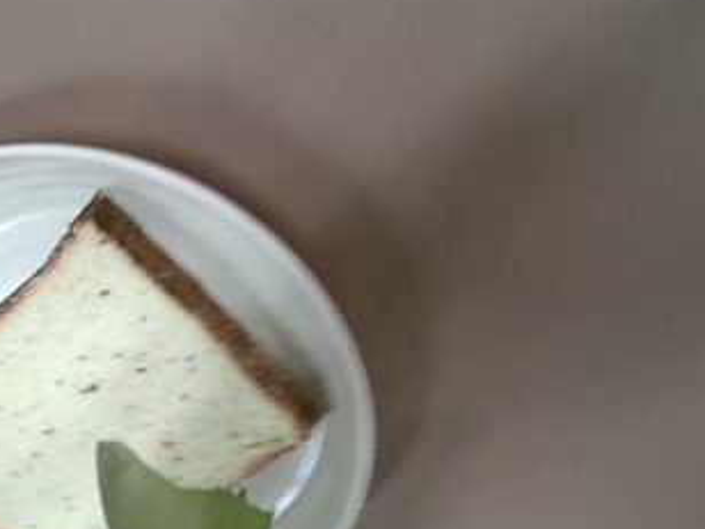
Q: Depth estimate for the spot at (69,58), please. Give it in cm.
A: 27 centimeters
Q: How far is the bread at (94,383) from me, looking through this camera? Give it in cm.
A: 30 centimeters
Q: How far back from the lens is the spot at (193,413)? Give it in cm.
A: 30 centimeters
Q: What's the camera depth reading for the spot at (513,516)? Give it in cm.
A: 33 centimeters
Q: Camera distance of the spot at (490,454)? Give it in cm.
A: 32 centimeters
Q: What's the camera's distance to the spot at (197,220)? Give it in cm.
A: 27 centimeters
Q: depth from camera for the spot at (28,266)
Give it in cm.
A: 29 centimeters
